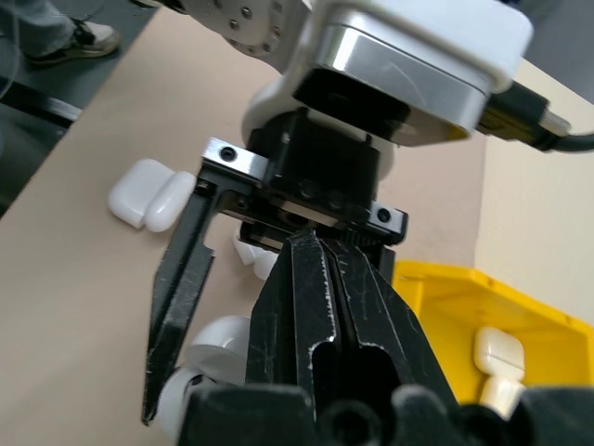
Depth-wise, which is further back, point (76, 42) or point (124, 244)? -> point (76, 42)
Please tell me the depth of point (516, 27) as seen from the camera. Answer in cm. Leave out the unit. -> 8.1
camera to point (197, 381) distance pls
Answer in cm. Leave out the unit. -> 10.4
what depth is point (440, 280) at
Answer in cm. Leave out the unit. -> 25.3
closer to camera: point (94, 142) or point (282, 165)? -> point (282, 165)
